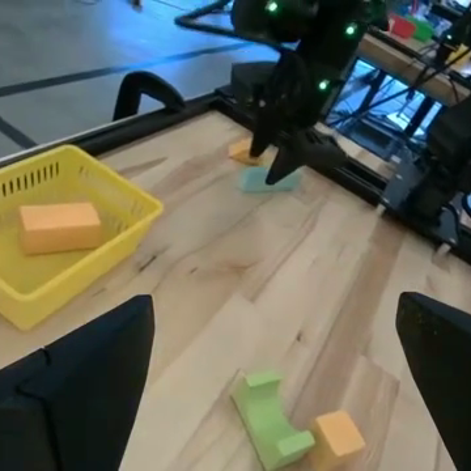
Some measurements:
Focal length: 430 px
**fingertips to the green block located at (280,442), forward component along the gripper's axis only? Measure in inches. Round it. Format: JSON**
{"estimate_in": 5}

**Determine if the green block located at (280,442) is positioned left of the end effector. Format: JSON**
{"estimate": false}

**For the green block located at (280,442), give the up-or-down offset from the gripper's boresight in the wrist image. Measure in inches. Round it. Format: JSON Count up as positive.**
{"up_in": -7}

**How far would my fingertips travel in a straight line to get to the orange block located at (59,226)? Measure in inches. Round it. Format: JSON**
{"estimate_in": 11}

